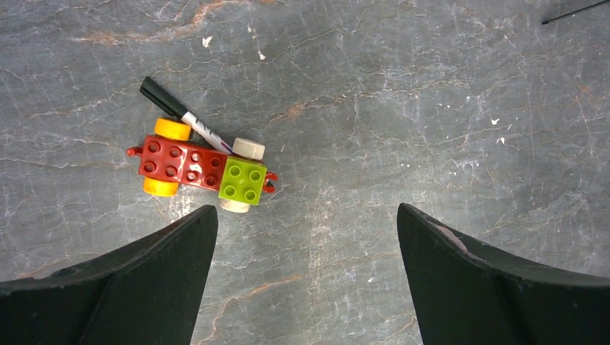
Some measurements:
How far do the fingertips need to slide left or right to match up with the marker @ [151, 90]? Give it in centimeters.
left: 12.6
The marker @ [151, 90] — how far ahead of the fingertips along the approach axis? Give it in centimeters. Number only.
13.3
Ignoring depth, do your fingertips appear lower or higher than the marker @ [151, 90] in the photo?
lower
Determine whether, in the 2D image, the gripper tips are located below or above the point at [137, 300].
above
